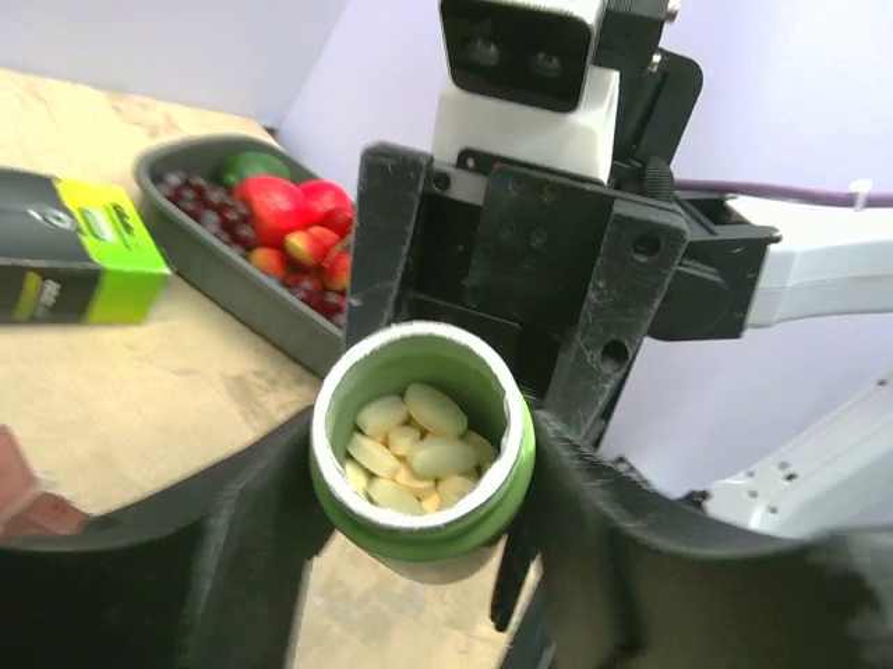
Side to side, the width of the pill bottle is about 4.8 centimetres.
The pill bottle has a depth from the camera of 10.6 centimetres.
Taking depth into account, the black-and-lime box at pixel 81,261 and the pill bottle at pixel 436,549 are 34.6 centimetres apart.
